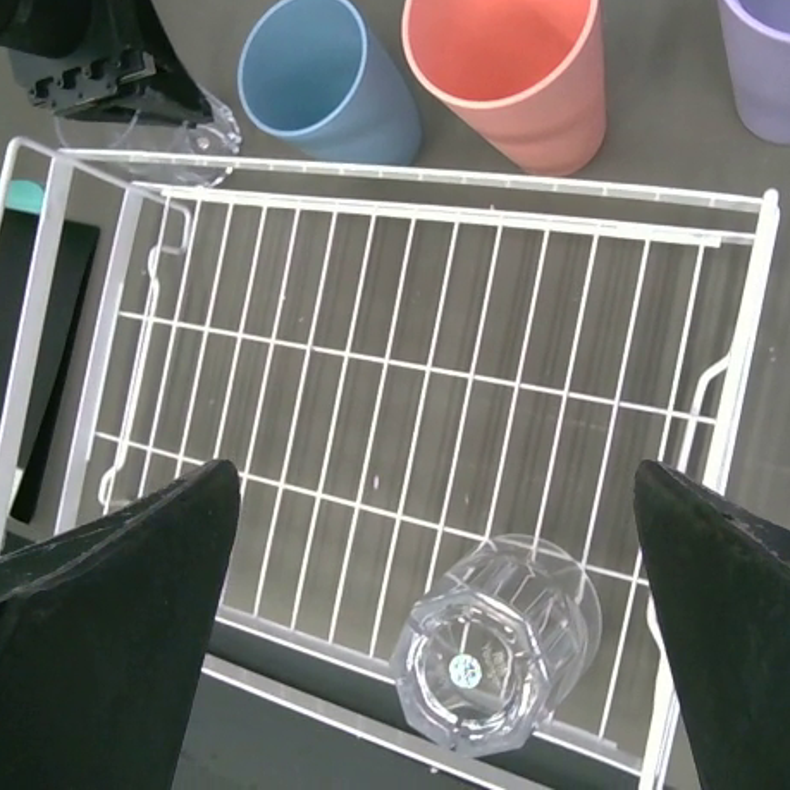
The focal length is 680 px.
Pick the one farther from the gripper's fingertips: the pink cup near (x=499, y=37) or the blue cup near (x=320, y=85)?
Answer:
blue cup
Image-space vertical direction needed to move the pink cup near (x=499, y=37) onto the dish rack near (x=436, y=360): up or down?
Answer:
down
